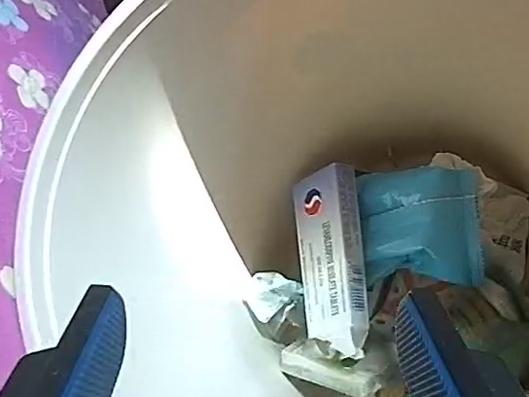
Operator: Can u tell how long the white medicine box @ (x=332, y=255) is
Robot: 122mm
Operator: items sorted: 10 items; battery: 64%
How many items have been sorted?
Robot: 10 items
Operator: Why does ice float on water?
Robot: Ice floats because it is less dense than liquid water.
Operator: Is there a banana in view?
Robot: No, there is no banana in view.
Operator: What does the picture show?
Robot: A gripper reaches into a round, pale container holding a small medicine box, a blue packet and other crumpled wrappers.
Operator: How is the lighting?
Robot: Uneven, with a bright glare patch
